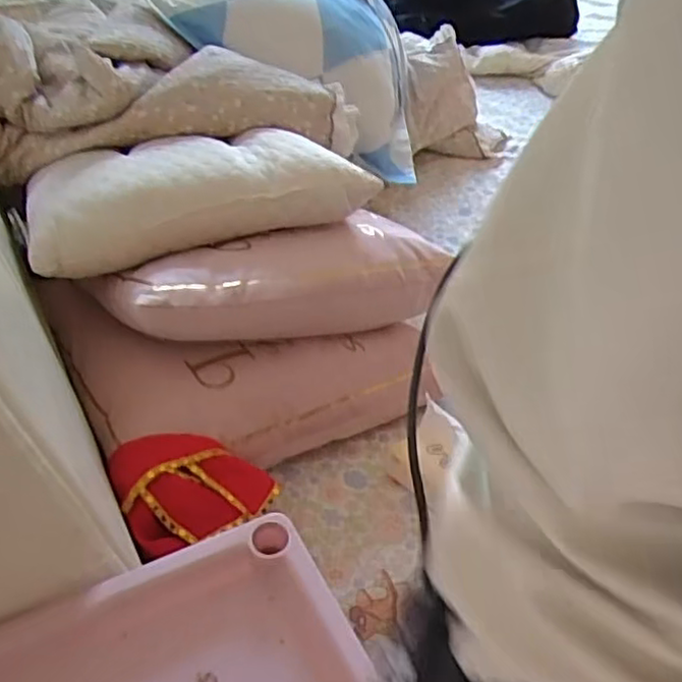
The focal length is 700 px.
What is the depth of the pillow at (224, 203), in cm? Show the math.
Endpoints: (28, 249), (379, 179)
Real size ≈ 38.2 cm
Size in the image = sqrt((379 - 28)^2 + (249 - 179)^2) = 358 px
Distance = focal length * real size / size in the image = 700 * 38.2 / 358 = 74.7 cm
